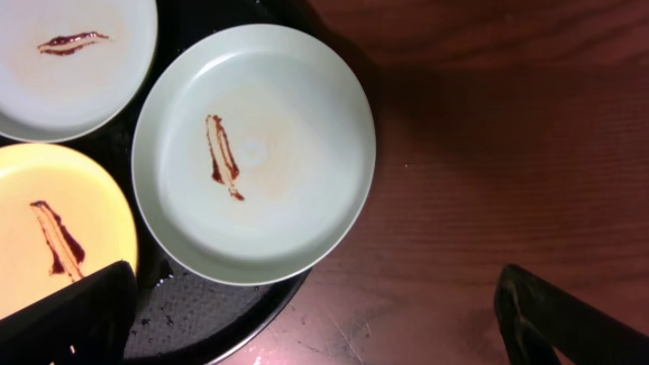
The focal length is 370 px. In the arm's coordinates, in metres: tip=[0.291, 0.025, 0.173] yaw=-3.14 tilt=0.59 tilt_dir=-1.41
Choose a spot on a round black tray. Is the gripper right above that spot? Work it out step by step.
Round black tray: pixel (200, 316)
Spot straight below the gripper: (334, 250)
Offset right in the picture ≈ -0.103 m
Offset up in the picture ≈ -0.055 m
Picture right, in the arm's axes = (cos(yaw), sin(yaw)) = (cos(-3.14), sin(-3.14)) = (-1.000, -0.002)
Picture up, in the arm's axes = (-sin(yaw), cos(yaw)) = (0.002, -1.000)
Move = offset right × picture right + offset up × picture up = -0.103 × (-1.000, -0.002) + (-0.055) × (0.002, -1.000) = (0.103, 0.055) m
New position = tip + move = (0.291, 0.025) + (0.103, 0.055) = (0.394, 0.080) m
Distance to move = √(0.103² + 0.055²) = 0.117 m
Lined up (within 0.02 m)? 0.117 ≥ 0.02, so no
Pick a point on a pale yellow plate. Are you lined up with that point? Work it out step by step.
Pale yellow plate: pixel (18, 258)
Spot straight below the gripper: (334, 250)
Offset right in the picture ≈ -0.250 m
Offset up in the picture ≈ -0.015 m
Picture right, in the arm's axes = (cos(yaw), sin(yaw)) = (cos(-3.14), sin(-3.14)) = (-1.000, -0.002)
Picture up, in the arm's axes = (-sin(yaw), cos(yaw)) = (0.002, -1.000)
Move = offset right × picture right + offset up × picture up = -0.250 × (-1.000, -0.002) + (-0.015) × (0.002, -1.000) = (0.250, 0.015) m
New position = tip + move = (0.291, 0.025) + (0.250, 0.015) = (0.541, 0.040) m
Distance to move = √(0.250² + 0.015²) = 0.250 m
Lined up (within 0.02 m)? 0.250 ≥ 0.02, so no
